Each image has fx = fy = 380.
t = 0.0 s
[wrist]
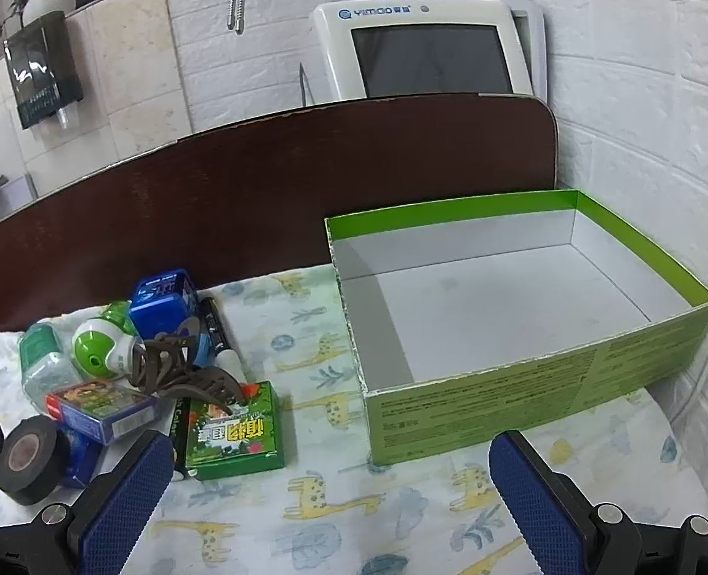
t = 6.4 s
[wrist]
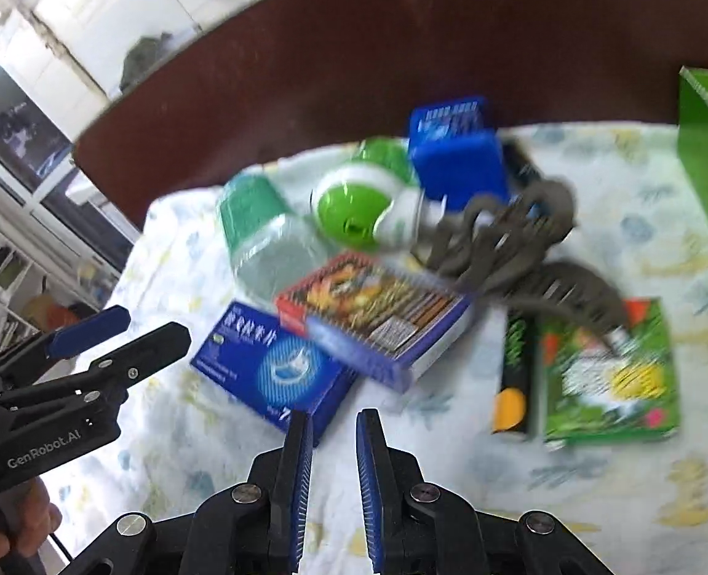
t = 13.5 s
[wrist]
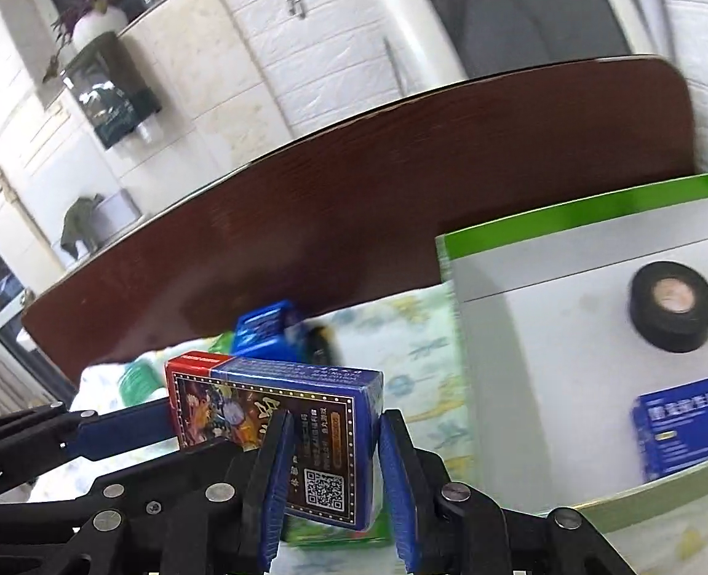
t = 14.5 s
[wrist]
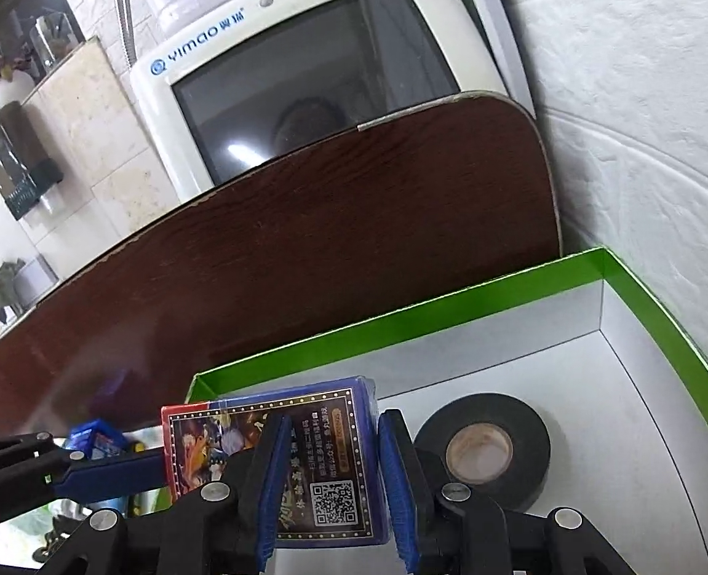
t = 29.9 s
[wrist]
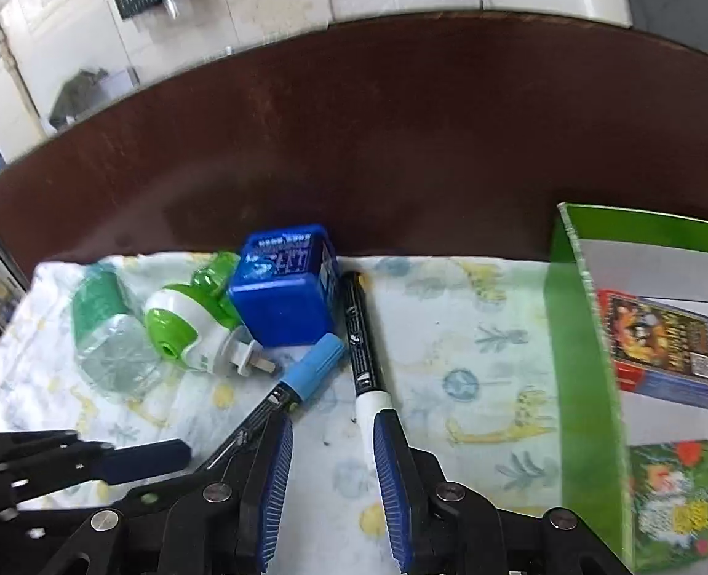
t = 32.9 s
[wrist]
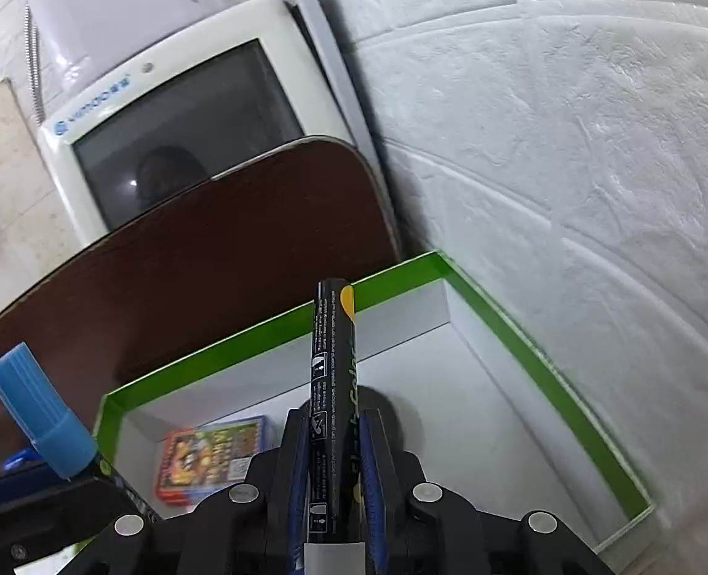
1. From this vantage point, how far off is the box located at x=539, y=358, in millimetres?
163mm
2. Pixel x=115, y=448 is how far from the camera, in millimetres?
223mm
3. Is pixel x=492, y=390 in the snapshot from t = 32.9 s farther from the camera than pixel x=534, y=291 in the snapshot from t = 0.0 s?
No
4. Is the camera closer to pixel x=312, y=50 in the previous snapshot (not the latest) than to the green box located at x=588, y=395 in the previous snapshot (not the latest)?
No
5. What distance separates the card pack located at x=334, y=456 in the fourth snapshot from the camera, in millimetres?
114mm
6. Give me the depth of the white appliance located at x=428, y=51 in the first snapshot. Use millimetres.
328mm
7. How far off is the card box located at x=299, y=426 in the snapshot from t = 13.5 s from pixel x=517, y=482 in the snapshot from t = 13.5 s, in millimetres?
142mm
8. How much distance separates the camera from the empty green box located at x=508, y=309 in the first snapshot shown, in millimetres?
312mm
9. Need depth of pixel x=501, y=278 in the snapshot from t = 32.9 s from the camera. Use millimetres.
185mm
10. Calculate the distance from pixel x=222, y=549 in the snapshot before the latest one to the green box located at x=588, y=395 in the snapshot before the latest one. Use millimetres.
142mm
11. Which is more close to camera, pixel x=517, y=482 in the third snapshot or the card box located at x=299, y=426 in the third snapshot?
The card box located at x=299, y=426 in the third snapshot
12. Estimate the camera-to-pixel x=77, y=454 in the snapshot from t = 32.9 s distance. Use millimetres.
80mm
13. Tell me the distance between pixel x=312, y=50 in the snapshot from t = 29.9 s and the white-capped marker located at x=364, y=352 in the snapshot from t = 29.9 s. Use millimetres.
165mm
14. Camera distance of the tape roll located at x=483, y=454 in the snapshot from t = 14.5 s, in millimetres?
174mm
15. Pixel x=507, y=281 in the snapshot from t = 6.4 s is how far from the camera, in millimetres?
151mm
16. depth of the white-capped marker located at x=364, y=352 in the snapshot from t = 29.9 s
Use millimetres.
203mm
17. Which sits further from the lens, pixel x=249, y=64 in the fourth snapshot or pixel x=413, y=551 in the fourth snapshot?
Pixel x=249, y=64 in the fourth snapshot
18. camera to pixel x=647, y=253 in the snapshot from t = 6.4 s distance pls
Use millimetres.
163mm
